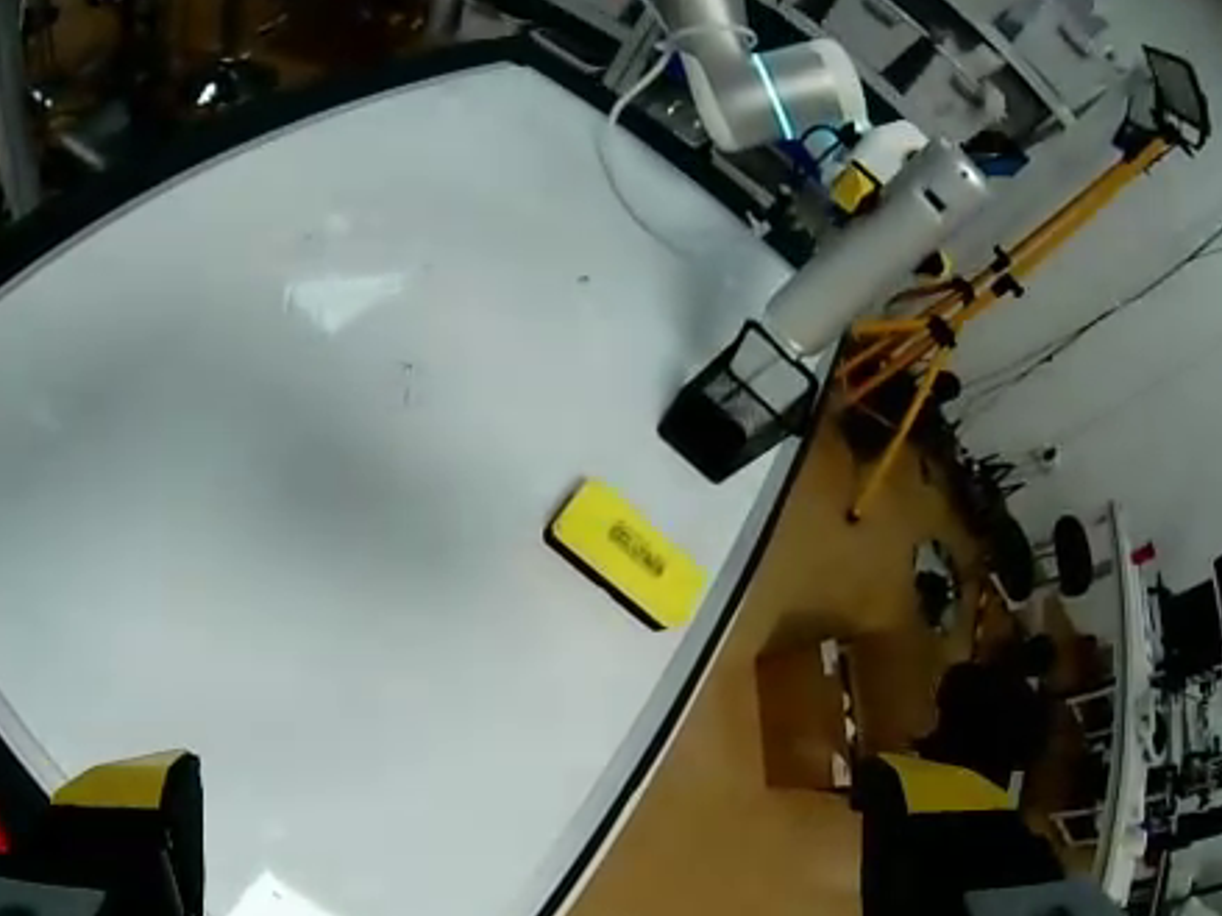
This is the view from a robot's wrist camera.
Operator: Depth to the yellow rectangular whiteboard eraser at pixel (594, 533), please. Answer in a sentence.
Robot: I'd say 37.6 centimeters.
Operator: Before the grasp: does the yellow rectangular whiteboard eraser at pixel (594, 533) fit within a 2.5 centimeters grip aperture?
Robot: No.
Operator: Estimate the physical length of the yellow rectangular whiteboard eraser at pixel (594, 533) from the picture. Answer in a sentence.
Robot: It measures roughly 11.4 centimeters.
